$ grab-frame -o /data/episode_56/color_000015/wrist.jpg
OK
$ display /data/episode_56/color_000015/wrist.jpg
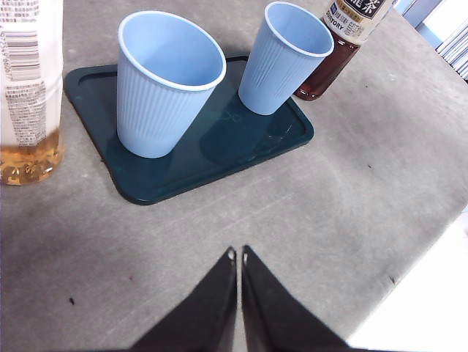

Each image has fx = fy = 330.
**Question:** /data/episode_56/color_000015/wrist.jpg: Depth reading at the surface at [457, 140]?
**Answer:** About 61.0 centimetres.

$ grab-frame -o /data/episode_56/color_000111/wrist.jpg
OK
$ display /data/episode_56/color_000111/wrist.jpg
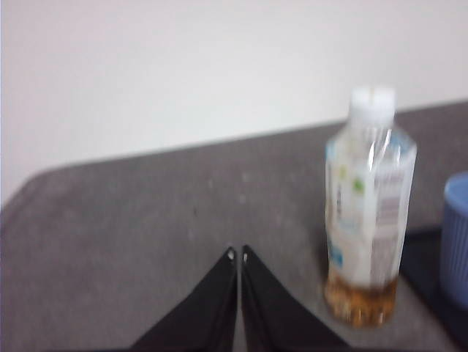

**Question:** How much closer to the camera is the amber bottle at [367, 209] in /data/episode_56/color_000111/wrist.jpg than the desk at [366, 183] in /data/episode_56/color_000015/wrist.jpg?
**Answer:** 22.1 centimetres.

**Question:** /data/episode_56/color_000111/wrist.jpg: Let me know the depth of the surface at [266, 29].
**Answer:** About 65.2 centimetres.

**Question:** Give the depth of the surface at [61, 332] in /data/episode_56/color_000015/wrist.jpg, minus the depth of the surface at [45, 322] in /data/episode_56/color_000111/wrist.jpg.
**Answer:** -12.8 centimetres.

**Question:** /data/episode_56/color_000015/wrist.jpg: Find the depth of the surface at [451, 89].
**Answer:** About 71.8 centimetres.

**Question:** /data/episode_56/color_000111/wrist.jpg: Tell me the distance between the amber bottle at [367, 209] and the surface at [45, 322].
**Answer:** About 34.8 centimetres.

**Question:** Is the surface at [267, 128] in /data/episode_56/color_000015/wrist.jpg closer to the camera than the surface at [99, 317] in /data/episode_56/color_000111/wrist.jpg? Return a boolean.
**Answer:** False

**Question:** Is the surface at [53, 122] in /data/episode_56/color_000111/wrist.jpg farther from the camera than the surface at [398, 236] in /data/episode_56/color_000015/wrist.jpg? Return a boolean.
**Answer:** True

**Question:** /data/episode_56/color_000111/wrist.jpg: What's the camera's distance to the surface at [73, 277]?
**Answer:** About 41.2 centimetres.

